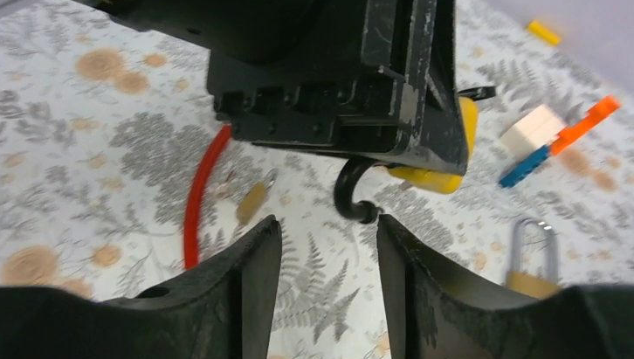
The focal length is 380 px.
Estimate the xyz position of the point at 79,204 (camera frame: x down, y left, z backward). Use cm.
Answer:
(2.2, 20.9, -33.9)

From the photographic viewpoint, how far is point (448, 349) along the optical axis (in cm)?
5.9

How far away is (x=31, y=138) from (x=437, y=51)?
0.38 metres

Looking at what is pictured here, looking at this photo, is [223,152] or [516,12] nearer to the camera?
[223,152]

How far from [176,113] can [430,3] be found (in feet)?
1.13

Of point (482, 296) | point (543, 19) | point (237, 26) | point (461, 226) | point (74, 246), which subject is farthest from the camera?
point (543, 19)

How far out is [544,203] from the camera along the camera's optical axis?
417 millimetres

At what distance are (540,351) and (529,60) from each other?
59.7 centimetres

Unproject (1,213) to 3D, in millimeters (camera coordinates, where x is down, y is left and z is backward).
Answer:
(29, 266, -325)

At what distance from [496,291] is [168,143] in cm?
36.0

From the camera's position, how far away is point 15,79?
38.6cm

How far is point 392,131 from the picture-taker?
0.10 meters

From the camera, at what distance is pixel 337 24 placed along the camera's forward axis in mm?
92

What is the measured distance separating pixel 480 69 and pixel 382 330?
370 millimetres

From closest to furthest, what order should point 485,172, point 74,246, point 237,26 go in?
1. point 237,26
2. point 74,246
3. point 485,172

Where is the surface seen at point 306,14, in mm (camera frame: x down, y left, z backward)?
(-42, 3, -96)

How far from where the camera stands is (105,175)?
35.4 cm

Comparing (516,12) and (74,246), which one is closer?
(74,246)

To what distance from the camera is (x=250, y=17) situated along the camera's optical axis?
3.57 inches

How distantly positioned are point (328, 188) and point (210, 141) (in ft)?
0.42

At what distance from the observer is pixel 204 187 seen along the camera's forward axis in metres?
0.36

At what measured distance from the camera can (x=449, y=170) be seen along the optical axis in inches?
6.23

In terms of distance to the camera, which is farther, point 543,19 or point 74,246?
point 543,19
